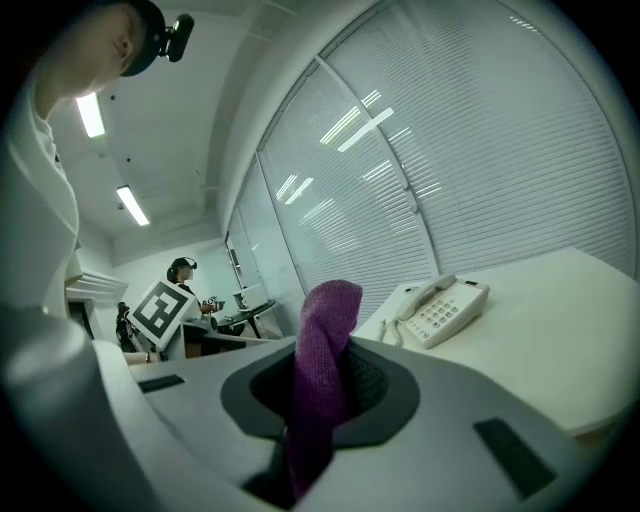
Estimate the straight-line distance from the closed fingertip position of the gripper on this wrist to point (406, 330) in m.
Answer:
0.364

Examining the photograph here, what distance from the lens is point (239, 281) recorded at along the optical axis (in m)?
3.836

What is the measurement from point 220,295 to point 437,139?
462.4cm

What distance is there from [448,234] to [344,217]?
55.5 cm

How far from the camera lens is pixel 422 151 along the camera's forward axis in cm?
49.5

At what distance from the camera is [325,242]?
105.8cm

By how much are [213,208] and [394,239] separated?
481.1 cm

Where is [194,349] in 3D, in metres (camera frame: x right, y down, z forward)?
(-0.129, 0.092, 0.113)

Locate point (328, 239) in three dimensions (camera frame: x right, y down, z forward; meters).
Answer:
(0.046, -0.132, 1.028)

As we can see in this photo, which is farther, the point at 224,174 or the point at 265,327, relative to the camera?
the point at 265,327

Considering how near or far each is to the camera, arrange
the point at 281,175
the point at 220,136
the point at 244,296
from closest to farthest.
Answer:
the point at 281,175 < the point at 244,296 < the point at 220,136

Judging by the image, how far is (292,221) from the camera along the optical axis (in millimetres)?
1280

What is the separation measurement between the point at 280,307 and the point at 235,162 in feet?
7.415

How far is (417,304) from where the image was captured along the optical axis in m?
0.357

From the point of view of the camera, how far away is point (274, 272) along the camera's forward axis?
180.7 cm

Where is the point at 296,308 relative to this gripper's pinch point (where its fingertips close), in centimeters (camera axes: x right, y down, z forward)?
(-27.6, 50.5, 153.3)

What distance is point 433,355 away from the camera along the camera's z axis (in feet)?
0.765

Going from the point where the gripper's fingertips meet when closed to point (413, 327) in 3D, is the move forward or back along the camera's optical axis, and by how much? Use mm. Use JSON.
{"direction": "forward", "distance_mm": 210}

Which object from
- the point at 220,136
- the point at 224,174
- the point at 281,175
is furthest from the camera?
the point at 224,174

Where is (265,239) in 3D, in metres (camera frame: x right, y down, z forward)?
(-0.676, -0.231, 1.751)

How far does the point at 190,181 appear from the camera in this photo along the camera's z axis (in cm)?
246.5

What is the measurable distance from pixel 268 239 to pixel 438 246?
1603 mm

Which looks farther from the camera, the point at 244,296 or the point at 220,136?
the point at 220,136

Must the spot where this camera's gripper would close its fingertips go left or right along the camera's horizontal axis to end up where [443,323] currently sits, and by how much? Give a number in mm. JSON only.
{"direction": "right", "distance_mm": 268}

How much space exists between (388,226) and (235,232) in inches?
116.54

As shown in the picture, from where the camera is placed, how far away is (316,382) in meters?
0.062
